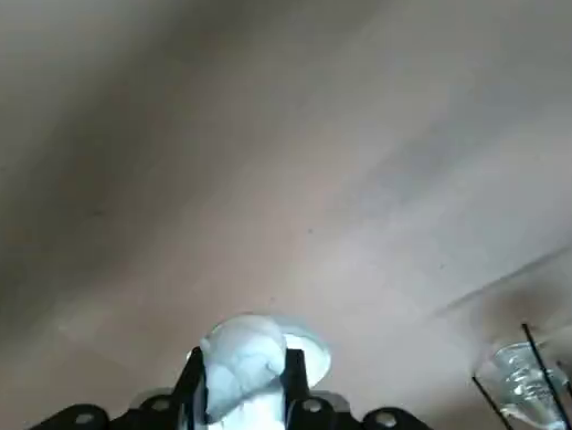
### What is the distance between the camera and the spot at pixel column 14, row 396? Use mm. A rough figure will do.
Around 558 mm.

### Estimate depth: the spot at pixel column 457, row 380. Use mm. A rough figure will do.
Around 562 mm.

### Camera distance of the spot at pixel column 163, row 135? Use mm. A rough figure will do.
Around 355 mm.

